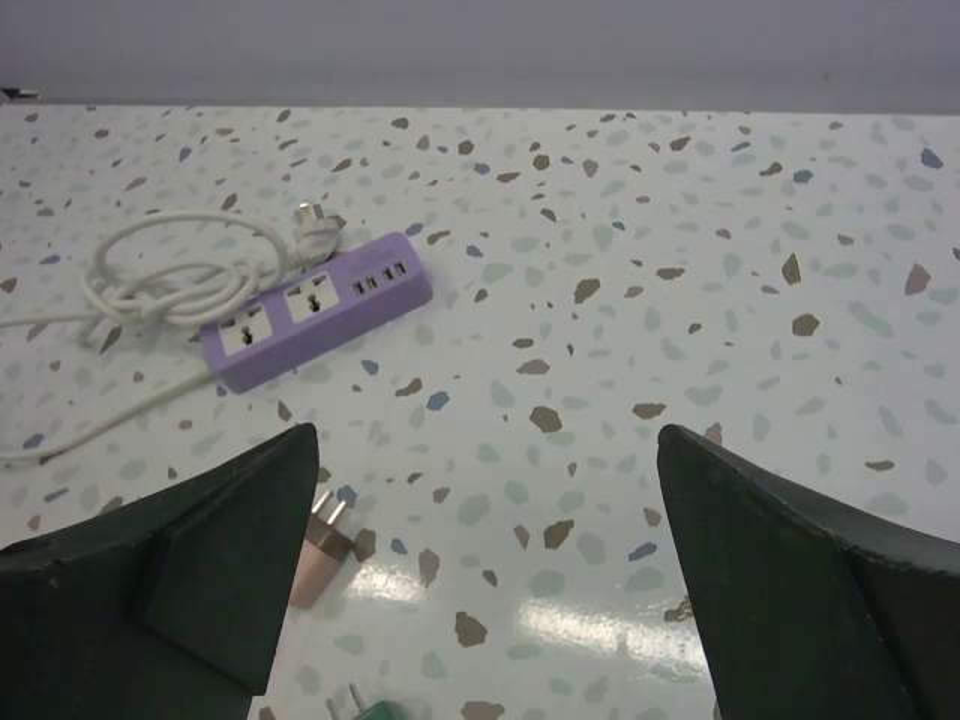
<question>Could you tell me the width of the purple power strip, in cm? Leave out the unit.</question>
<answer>5.6</answer>
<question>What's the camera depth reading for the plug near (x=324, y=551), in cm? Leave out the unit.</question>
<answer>31.4</answer>
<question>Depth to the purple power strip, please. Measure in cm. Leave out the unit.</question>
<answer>40.3</answer>
